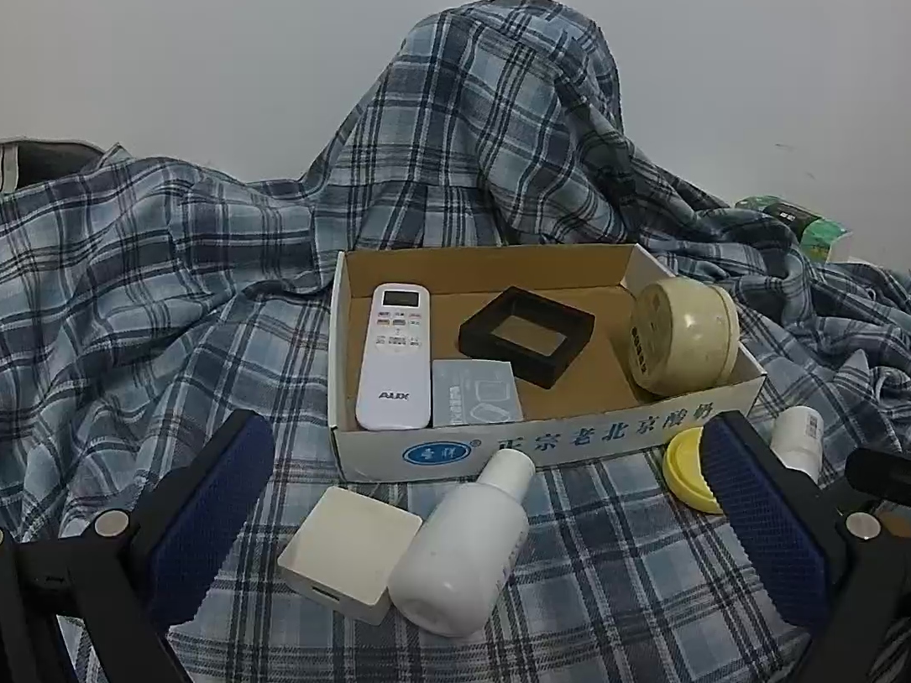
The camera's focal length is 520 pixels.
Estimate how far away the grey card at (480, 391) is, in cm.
27.9
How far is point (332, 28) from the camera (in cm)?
43.5
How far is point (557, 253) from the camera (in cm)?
40.1
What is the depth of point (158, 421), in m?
0.20
